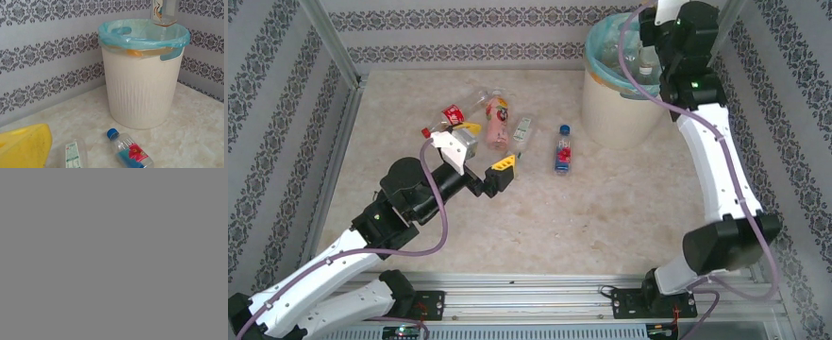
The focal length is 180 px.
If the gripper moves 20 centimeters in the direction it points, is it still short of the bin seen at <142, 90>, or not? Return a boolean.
True

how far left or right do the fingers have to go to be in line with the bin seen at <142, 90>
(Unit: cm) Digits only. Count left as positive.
-0.5

